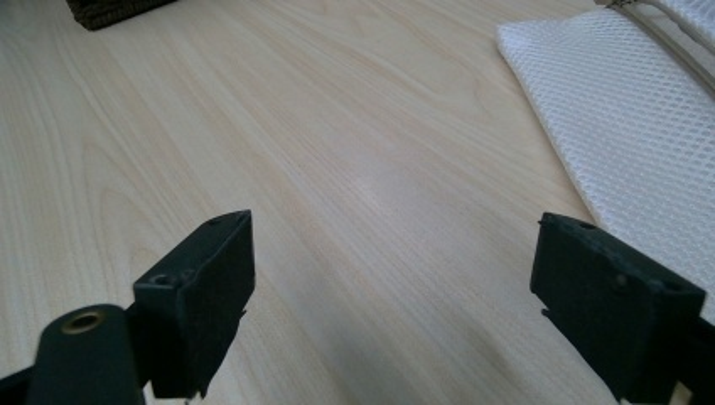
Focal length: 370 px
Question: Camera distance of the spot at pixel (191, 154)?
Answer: 18.4 centimetres

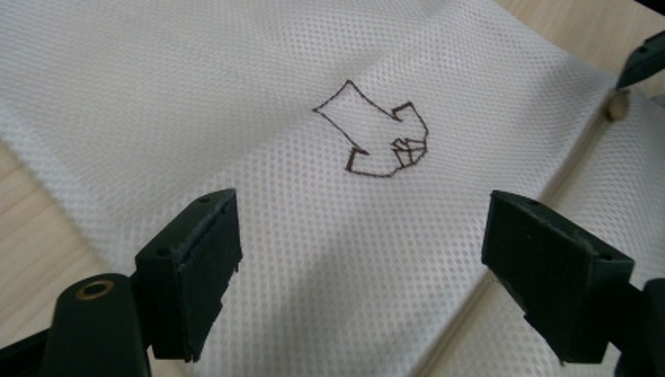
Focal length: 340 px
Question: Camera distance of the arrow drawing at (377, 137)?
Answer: 19.6 centimetres

